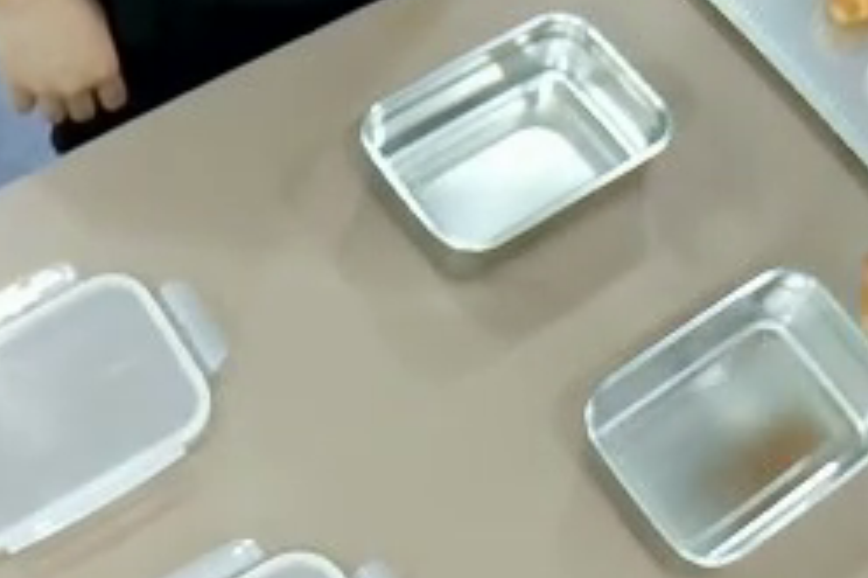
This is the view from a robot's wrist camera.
- the tray located at <537, 120> measured length: 18.1 centimeters
- the tray located at <537, 120> span across: 12.1 centimeters
- range to the tray located at <537, 120>: 86.7 centimeters
